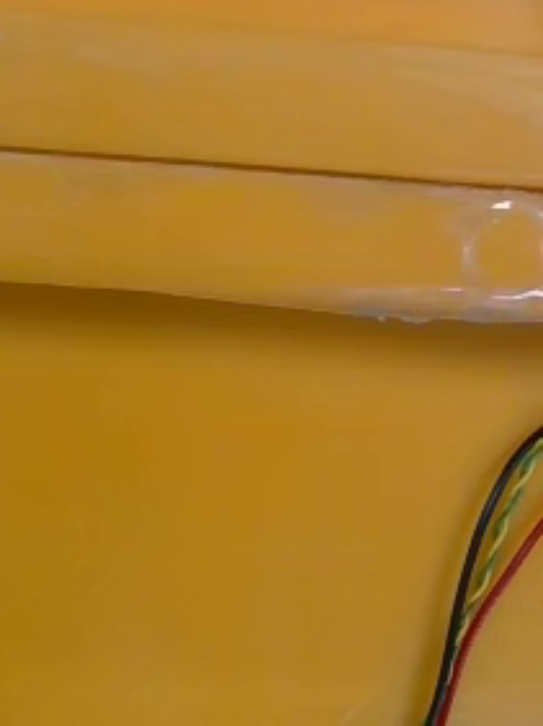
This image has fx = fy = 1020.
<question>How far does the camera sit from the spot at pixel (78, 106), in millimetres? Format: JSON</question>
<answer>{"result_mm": 123}</answer>
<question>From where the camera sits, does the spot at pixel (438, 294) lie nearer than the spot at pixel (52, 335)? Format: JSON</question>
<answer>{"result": true}</answer>
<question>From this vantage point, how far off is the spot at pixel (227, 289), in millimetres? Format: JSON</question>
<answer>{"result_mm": 128}</answer>
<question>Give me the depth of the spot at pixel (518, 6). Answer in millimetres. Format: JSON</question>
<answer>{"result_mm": 192}</answer>
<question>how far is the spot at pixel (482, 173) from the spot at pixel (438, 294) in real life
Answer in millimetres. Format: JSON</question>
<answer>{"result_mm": 15}</answer>
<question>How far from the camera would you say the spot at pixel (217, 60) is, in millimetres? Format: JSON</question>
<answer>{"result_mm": 125}</answer>
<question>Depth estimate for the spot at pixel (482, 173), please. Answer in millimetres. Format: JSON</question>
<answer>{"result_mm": 130}</answer>
